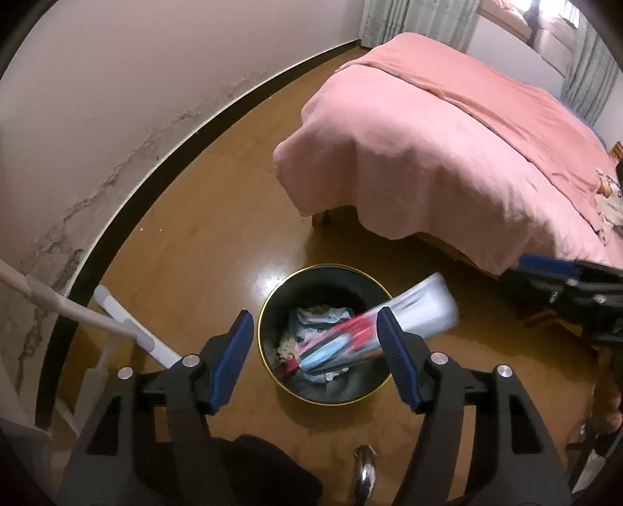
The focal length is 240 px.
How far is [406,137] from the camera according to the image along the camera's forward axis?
302 millimetres

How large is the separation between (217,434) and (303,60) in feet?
6.118

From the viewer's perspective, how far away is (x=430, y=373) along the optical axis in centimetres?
7.1

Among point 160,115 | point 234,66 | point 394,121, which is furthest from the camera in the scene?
point 234,66

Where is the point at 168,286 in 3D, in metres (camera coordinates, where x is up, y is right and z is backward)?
(-0.095, -0.412, -0.592)

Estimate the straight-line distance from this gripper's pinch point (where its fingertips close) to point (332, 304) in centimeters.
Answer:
40.3

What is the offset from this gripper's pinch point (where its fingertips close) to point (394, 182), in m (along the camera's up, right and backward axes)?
(0.147, 0.130, -0.221)

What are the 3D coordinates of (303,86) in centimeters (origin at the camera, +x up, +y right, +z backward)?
(99.4, -5.8, -117.7)

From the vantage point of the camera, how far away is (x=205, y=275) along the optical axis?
62.1 centimetres

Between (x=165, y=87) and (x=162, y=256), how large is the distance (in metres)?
0.548

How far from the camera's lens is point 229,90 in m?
0.803

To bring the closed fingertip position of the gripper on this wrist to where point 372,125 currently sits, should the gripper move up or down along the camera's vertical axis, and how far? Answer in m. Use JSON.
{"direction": "up", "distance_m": 0.222}

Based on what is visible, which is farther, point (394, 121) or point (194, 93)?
point (194, 93)

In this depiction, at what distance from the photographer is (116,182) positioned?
52.0 cm

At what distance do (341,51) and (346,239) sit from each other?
2.012m

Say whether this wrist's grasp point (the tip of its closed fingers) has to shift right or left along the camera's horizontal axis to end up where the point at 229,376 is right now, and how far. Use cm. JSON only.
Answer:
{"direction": "left", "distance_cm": 3.2}

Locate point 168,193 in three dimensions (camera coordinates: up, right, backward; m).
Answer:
(0.216, -0.522, -0.734)

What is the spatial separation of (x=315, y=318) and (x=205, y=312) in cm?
30.2

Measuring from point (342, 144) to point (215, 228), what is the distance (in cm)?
50.6

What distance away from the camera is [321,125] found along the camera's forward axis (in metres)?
0.324

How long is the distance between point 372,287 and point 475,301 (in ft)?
1.700

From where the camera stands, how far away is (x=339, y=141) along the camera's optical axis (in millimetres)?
325

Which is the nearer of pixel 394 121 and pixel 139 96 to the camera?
pixel 394 121

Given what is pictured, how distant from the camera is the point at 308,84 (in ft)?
3.940

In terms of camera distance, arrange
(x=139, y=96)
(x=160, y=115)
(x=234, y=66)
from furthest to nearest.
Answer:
(x=234, y=66) → (x=160, y=115) → (x=139, y=96)

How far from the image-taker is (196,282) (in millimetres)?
608

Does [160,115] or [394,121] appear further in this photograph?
[160,115]
